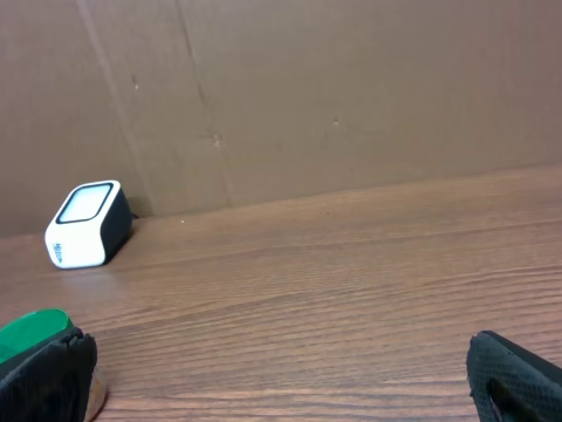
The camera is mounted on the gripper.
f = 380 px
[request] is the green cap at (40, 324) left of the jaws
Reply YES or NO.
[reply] YES
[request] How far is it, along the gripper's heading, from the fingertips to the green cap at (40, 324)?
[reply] 16.0 centimetres forward.
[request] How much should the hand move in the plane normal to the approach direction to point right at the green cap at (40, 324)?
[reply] 19.7 centimetres left / 13.5 centimetres down.
